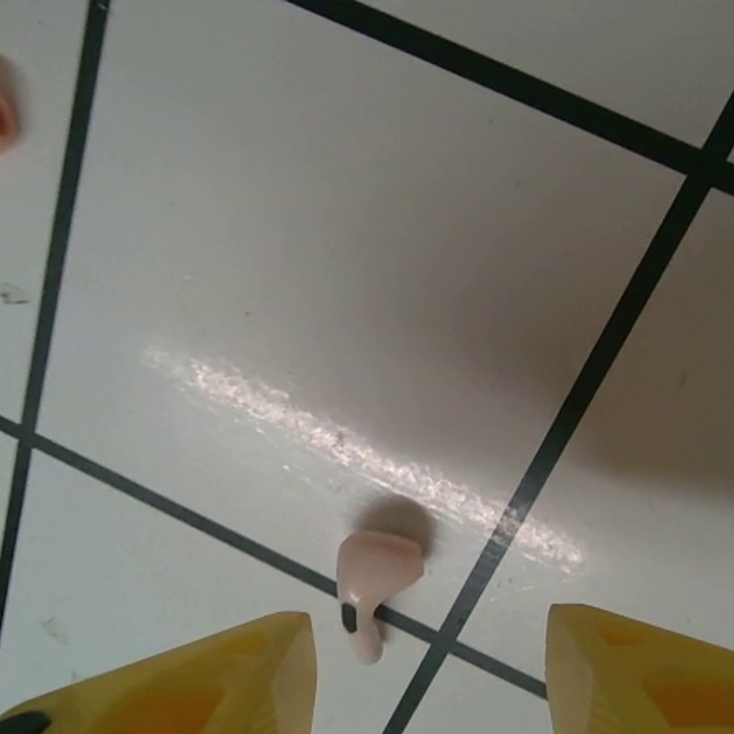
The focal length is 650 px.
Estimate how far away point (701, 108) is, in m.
0.09
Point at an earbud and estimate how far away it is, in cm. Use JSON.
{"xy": [378, 564], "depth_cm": 12.4}
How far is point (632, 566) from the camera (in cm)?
12.0
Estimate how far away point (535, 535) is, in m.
0.12
